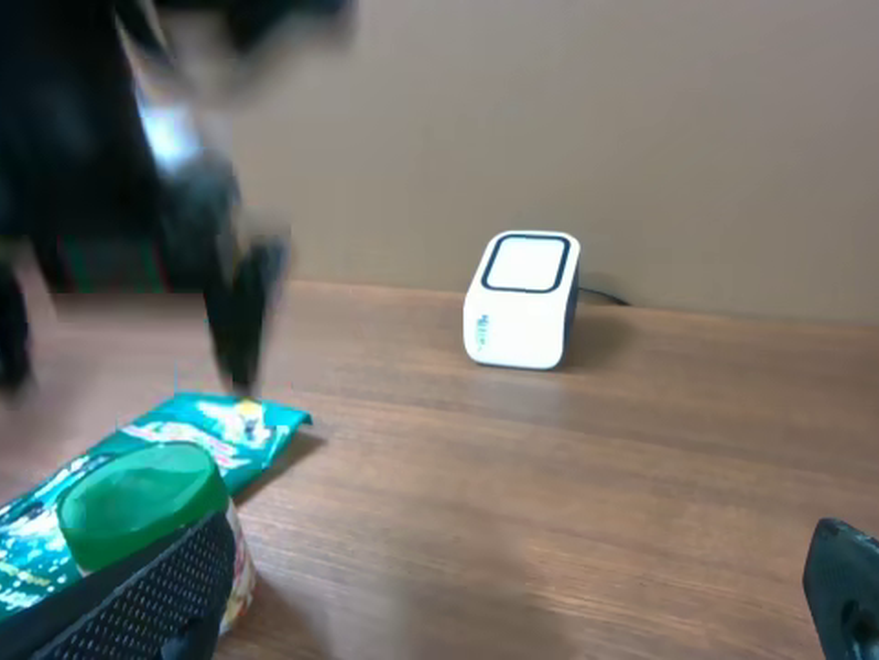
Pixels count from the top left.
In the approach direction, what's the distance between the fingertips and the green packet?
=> 16.6 cm
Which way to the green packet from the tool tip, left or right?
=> left
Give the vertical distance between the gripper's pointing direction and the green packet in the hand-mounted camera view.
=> down 17.9 cm
